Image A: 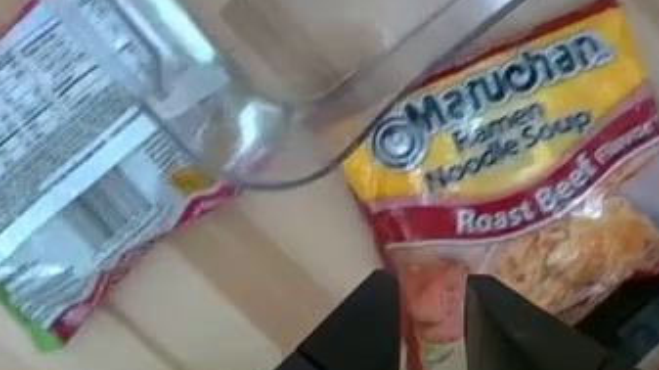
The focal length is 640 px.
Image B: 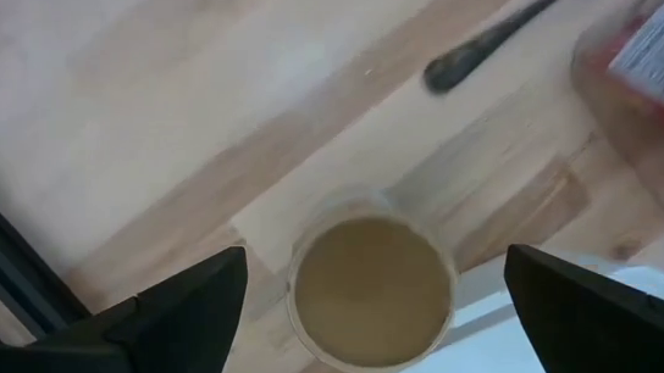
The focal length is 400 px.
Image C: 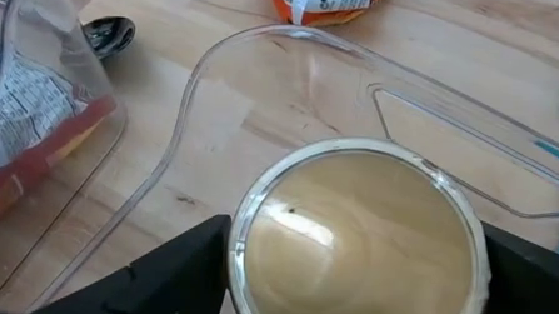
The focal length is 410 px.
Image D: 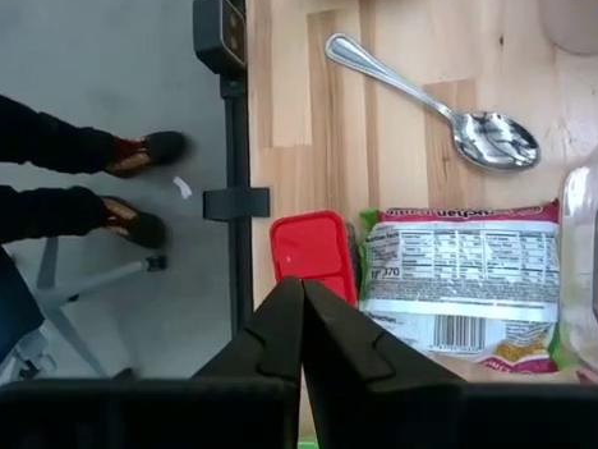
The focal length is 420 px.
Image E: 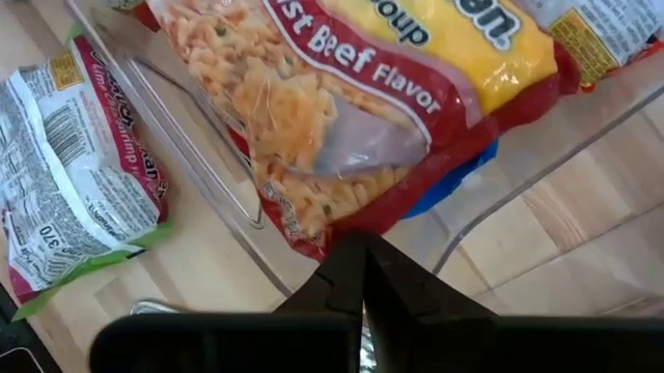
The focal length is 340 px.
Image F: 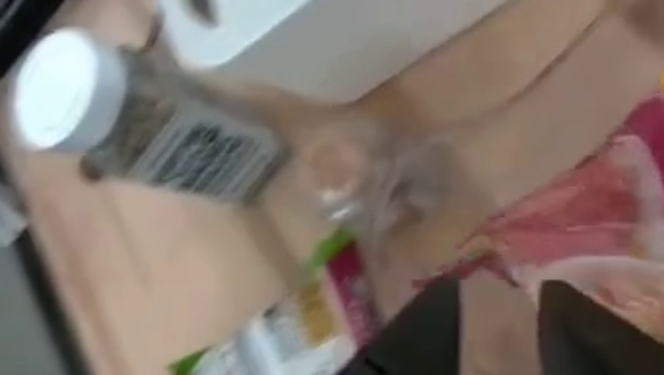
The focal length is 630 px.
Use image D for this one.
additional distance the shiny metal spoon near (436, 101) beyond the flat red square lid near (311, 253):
6.3 cm
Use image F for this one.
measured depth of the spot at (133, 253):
37.1 cm
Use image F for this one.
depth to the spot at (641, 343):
7.3 cm
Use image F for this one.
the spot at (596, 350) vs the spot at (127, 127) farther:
the spot at (127, 127)
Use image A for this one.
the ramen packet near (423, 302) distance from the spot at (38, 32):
17.8 cm
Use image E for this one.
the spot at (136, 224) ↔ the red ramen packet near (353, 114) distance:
14.3 cm
